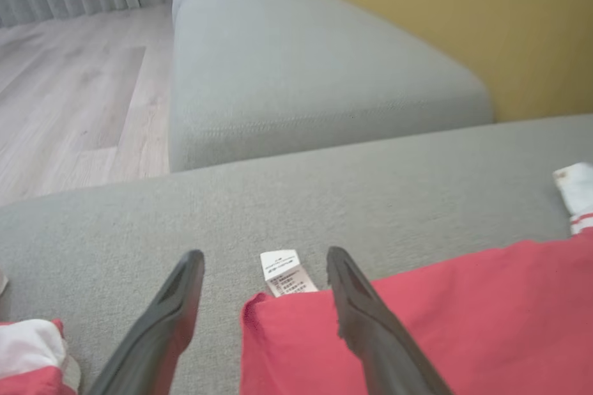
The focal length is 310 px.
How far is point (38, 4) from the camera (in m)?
2.732
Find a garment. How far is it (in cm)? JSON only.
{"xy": [535, 318], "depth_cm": 17.4}
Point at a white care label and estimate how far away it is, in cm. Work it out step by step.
Position in the image: (288, 280)
Endpoints: (264, 276), (305, 269)
Apparent size = sqrt((305 - 264)**2 + (276 - 269)**2) = 42 px
Real size ~ 2.8 cm
Distance from the camera = focal length * real size / apparent size = 310 * 2.8 / 42 = 20.7 cm
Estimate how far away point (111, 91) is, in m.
1.459
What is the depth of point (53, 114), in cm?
131.3
